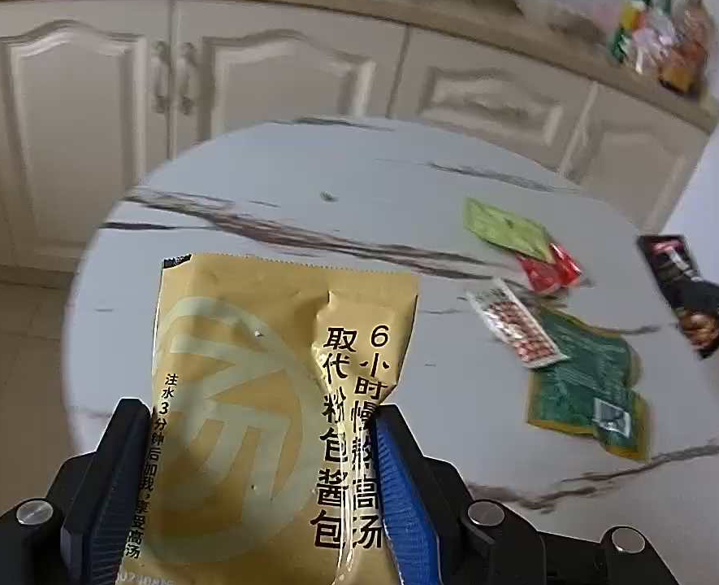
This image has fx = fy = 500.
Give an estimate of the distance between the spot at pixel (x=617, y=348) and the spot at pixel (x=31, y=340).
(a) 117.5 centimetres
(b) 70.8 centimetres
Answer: (a) 117.5 centimetres
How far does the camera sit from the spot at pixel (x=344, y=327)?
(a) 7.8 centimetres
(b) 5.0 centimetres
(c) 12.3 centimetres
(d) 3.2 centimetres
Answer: (c) 12.3 centimetres
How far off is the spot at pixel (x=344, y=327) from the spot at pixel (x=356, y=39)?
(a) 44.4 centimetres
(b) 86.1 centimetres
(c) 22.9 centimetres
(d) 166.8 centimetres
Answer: (b) 86.1 centimetres
